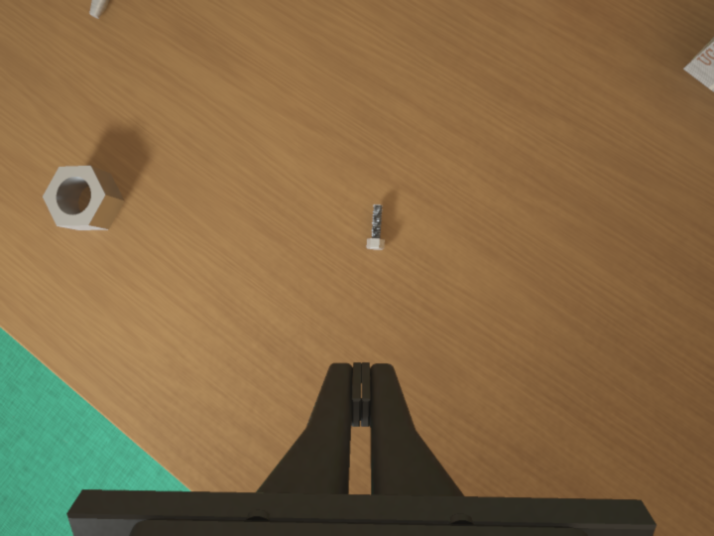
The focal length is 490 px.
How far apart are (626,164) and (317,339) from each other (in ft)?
0.575

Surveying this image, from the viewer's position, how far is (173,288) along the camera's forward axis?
0.880 feet

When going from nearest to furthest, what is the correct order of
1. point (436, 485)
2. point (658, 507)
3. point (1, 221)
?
point (436, 485)
point (658, 507)
point (1, 221)

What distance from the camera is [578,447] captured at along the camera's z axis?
0.233 m

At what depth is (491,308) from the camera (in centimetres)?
24.3

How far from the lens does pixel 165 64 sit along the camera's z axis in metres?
0.277

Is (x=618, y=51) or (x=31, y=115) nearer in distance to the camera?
(x=618, y=51)

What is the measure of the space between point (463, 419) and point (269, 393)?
100mm

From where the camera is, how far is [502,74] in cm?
24.9

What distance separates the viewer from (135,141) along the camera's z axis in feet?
0.908

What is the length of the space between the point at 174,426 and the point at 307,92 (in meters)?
0.193

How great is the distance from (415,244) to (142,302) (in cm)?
15.2

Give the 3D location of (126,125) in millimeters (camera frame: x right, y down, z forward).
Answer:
(-131, -81, 278)

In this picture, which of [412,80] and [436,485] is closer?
[436,485]

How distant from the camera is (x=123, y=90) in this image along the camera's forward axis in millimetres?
280

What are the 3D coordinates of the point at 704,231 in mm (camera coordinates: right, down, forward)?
(164, -17, 231)

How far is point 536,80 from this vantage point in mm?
246
